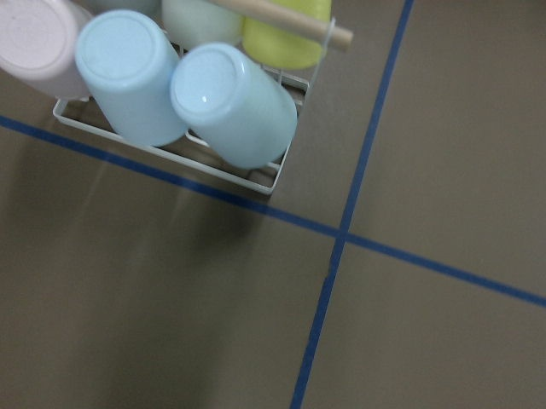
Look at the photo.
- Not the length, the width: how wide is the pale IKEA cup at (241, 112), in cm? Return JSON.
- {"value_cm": 6.1}
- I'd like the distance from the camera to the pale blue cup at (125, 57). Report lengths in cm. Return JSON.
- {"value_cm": 24.7}
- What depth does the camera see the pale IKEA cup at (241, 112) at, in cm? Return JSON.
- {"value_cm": 24.9}
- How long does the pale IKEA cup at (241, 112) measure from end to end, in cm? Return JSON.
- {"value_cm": 10.0}
